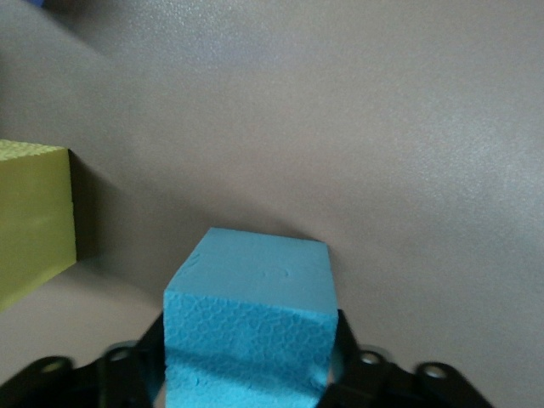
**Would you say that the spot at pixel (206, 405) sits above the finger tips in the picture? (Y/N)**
N

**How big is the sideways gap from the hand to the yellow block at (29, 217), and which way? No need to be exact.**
10 cm to the left

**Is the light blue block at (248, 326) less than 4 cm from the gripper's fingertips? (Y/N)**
N

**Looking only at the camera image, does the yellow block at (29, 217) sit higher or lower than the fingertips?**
higher

